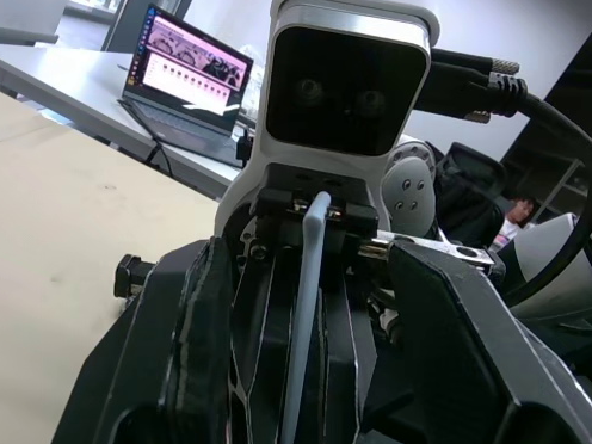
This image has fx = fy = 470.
(1) What's farther from the viewpoint: pixel (197, 42) or pixel (583, 267)?
Solution: Pixel (197, 42).
(2) farther from camera: pixel (170, 51) than pixel (193, 310)? Write 1 for yes and 0 for no.
Solution: 1
(3) What is the Euclidean distance between pixel (193, 310) and pixel (170, 51)?
Solution: 1.132 metres.
